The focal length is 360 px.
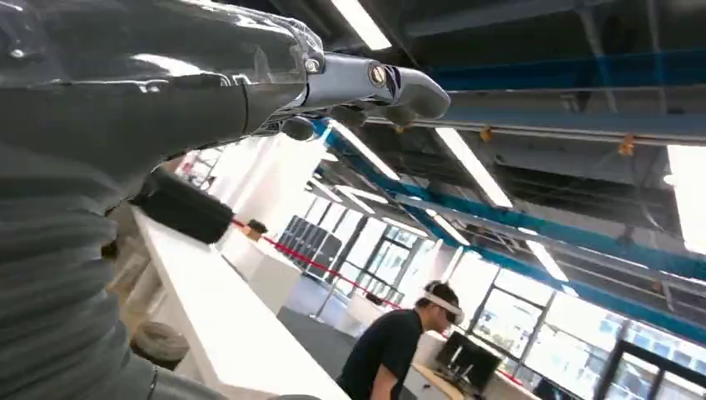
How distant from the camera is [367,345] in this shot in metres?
1.66

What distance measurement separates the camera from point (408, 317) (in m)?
1.67

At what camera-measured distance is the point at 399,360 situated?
156.7cm
